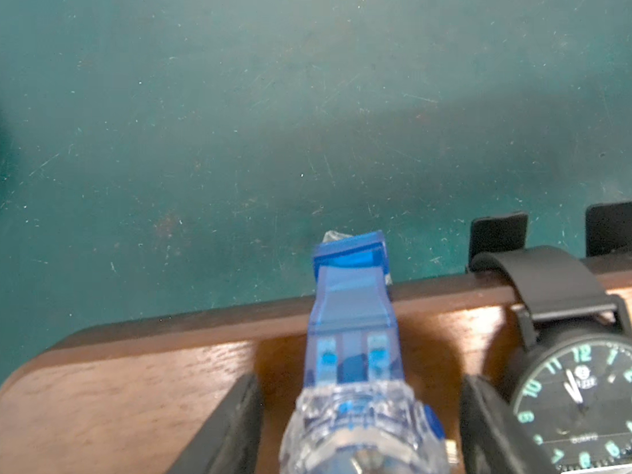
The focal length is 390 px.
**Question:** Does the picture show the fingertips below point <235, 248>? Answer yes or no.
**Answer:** yes

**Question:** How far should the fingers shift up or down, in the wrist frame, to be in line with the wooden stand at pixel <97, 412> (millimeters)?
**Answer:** down 6mm

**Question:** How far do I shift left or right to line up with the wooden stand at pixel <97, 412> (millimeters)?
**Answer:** left 67mm

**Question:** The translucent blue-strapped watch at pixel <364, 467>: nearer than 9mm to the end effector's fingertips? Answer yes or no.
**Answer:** no

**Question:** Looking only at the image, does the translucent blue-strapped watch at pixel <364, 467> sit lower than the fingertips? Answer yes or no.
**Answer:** yes

